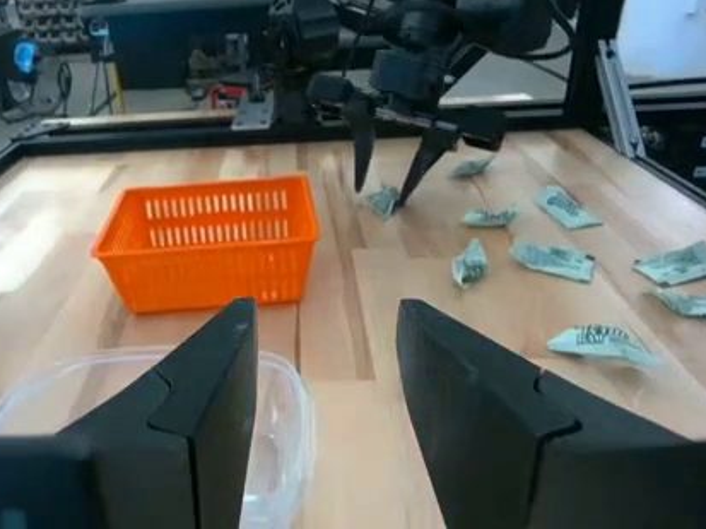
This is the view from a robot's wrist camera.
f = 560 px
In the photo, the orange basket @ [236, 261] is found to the left of the gripper.
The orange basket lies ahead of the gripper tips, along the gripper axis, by 24cm.
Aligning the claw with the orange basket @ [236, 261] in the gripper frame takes 4cm left and 9cm down.
